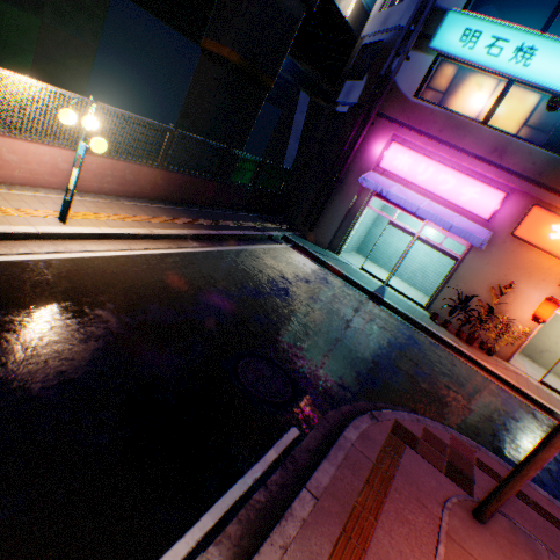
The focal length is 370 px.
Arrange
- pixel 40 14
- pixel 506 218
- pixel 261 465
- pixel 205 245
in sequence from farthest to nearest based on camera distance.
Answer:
pixel 40 14, pixel 506 218, pixel 205 245, pixel 261 465

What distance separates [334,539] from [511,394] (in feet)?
33.1

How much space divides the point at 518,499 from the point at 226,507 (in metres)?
5.42

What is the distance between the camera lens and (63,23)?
18.1 m

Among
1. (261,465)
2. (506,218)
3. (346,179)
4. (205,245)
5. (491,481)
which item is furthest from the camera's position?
(346,179)

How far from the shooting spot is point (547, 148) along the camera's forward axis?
12978 millimetres

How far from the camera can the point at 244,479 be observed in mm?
4505

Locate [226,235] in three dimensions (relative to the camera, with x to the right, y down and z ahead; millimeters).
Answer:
(-1747, -1419, 11904)

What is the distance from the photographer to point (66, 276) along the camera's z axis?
20.7ft

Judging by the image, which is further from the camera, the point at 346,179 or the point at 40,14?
the point at 40,14

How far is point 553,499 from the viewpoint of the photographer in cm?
710

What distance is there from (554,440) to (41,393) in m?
6.43

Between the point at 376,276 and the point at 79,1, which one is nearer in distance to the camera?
the point at 376,276

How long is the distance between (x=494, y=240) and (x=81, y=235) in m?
13.3

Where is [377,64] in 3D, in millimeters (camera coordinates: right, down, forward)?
(3825, -8538, 14722)

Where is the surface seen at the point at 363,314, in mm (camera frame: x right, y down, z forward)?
(2616, 1104, 11865)

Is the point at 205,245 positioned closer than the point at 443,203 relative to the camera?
Yes

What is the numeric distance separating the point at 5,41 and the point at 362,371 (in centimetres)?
2131

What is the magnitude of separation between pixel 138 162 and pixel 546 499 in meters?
11.7

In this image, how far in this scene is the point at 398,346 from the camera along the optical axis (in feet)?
35.7

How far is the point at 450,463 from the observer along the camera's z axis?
6.50m

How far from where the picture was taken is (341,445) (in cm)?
556

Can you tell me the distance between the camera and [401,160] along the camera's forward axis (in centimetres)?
1464
